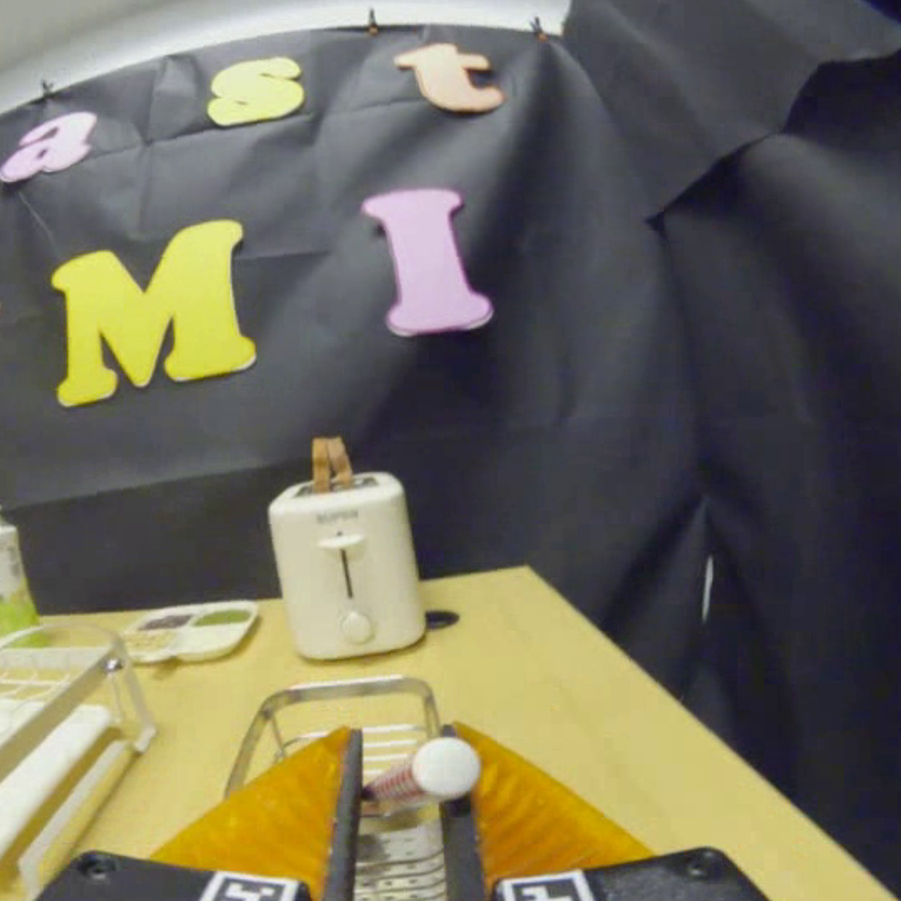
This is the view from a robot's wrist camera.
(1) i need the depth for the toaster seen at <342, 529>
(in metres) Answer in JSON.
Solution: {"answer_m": 0.454}
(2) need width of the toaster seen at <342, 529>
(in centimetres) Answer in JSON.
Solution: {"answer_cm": 12.1}
